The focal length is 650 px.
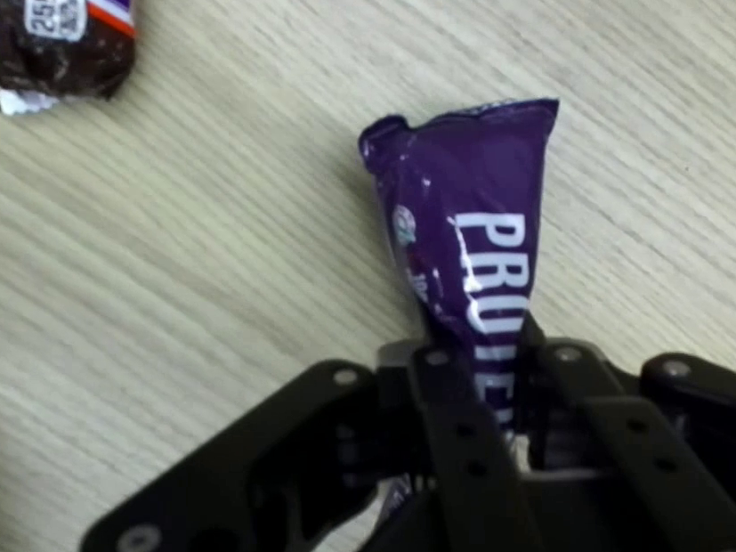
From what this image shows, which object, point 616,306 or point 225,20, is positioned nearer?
point 225,20

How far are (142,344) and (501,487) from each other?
0.125 metres

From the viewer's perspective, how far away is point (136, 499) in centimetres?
9.0

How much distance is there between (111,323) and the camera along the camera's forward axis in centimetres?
17.8

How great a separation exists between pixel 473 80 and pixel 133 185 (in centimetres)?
9.6

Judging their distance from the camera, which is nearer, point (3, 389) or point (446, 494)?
point (446, 494)

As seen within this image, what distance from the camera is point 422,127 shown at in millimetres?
142

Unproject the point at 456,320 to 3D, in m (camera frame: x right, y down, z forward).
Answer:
(0.019, 0.010, 0.143)

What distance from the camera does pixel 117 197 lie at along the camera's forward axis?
17.1 centimetres

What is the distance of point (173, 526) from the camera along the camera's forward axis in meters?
0.085

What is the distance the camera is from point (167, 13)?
16.4 centimetres

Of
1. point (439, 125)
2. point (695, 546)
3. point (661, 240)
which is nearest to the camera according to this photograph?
point (695, 546)

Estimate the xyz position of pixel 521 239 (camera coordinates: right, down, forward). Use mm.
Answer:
(33, -8, 141)

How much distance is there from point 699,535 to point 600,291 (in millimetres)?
123

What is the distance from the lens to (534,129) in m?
0.139

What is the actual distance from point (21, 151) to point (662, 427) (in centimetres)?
16.0

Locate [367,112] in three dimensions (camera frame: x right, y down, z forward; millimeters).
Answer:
(0, -44, 175)

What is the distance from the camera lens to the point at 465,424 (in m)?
0.099

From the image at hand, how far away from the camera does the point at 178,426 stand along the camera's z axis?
7.31 inches

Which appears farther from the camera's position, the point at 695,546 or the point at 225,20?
the point at 225,20

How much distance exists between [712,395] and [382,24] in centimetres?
11.8

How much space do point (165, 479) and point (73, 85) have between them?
0.098 metres

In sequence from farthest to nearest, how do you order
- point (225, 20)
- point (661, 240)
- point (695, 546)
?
point (661, 240)
point (225, 20)
point (695, 546)
